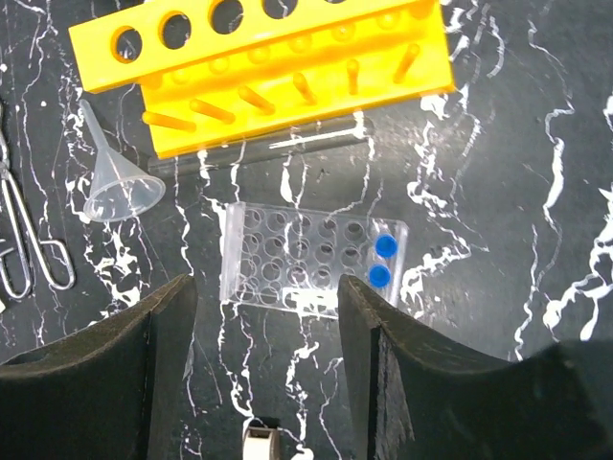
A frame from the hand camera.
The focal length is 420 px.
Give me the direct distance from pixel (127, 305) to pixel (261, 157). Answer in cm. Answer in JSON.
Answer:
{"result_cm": 18.1}
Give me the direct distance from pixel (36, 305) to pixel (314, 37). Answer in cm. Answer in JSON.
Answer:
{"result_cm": 34.6}
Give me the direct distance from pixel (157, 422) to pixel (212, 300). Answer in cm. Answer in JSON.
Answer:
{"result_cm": 26.1}
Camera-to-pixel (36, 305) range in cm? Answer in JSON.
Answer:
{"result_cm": 38.0}
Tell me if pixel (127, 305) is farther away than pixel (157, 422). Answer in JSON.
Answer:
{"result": true}
